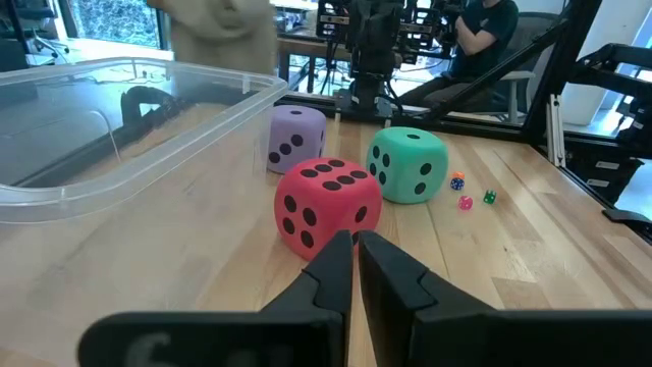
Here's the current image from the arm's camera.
- Point (542,239) or point (628,36), farther from camera?
= point (628,36)
- How far does point (77,16) lie from the point of view of this shot? (Unit: centimeters) Just the number.
= 417.6
- i need the depth for point (26,86)
(Unit: centimeters) Just the number.
= 27.3
- Let me know the depth of point (424,17). (Unit: centimeters) Just the number.
= 50.4
- Say which is nearer to the lens: point (432,136) or point (131,32).
= point (432,136)
